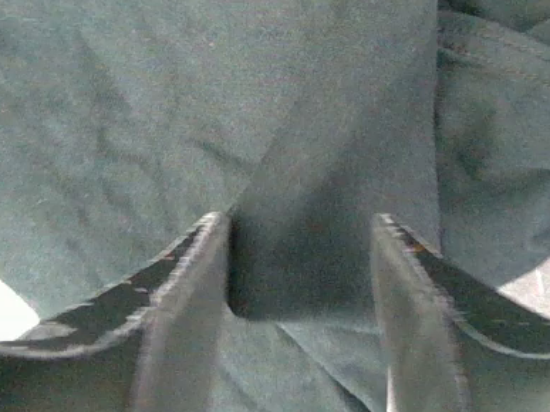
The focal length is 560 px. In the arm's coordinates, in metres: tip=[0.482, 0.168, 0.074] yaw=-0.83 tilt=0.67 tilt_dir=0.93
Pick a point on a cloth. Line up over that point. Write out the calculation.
Cloth: at (131, 20)
Spot straight below the gripper: (298, 226)
Gap right in the image ≈ -0.061 m
Gap up in the image ≈ 0.055 m
Image right, in the arm's axes = (cos(yaw), sin(yaw)) = (cos(-0.83), sin(-0.83)) = (0.675, -0.738)
Image up, in the arm's axes = (-sin(yaw), cos(yaw)) = (0.738, 0.675)
Move = gap right * image right + gap up * image up = -0.061 * (0.675, -0.738) + 0.055 * (0.738, 0.675) = (-0.001, 0.082) m
New position = tip + move = (0.482, 0.168) + (-0.001, 0.082) = (0.481, 0.250) m
Length of the move = sqrt((-0.001)^2 + 0.082^2) = 0.082 m
Lined up already (within 0.02 m)? 0.082 >= 0.02, so no
